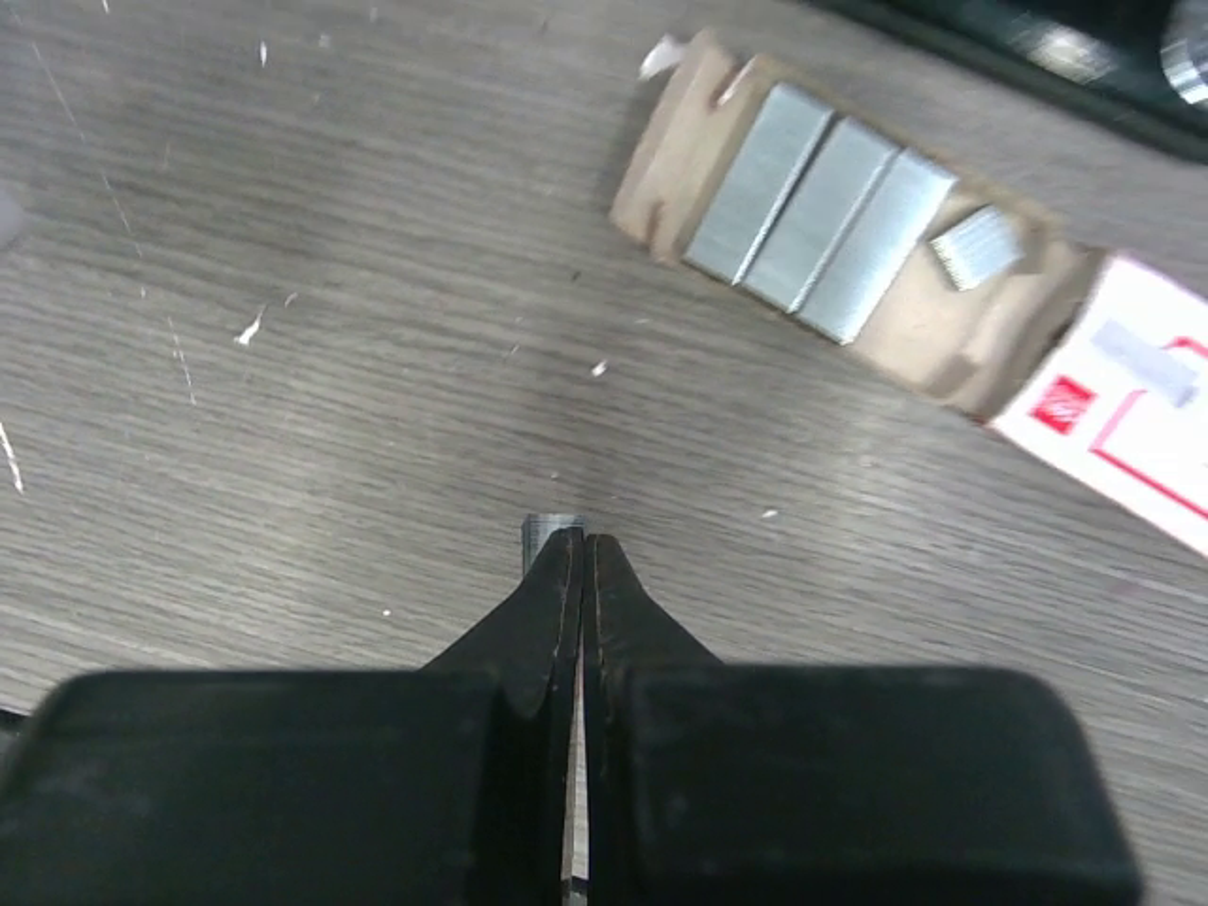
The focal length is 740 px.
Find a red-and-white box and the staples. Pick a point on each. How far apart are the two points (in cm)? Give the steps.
Red-and-white box: at (1133, 404), depth ≈ 14.1 cm
Staples: at (822, 189), depth ≈ 14.2 cm
Offset in the image plane ≈ 7.3 cm
Depth offset = 14.2 - 14.1 = 0.1 cm
Distance = sqrt(offset in the image plane^2 + depth offset^2) = sqrt(7.3^2 + 0.1^2) = 7.3 cm
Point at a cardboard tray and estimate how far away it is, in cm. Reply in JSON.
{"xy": [661, 180], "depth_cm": 14.6}
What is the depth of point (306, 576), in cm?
17.7
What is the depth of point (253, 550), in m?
0.177
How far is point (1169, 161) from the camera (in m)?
0.143
